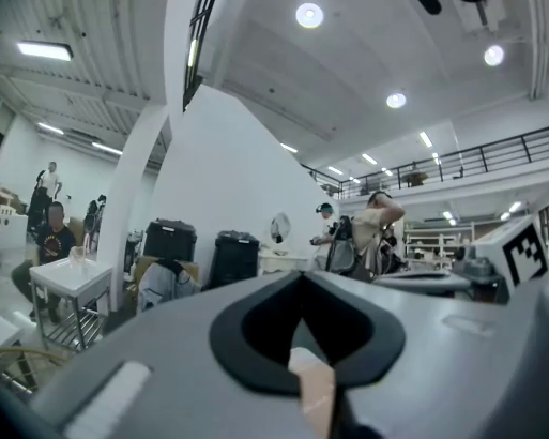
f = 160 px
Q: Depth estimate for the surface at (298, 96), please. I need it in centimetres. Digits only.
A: 479.7
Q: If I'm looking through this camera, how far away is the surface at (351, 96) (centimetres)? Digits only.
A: 416.0
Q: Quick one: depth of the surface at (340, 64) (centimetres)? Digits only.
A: 314.3
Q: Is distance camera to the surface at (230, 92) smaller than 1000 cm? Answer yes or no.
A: yes
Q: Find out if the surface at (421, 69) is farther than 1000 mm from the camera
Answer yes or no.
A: yes
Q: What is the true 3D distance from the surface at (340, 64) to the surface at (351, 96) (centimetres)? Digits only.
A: 130.3
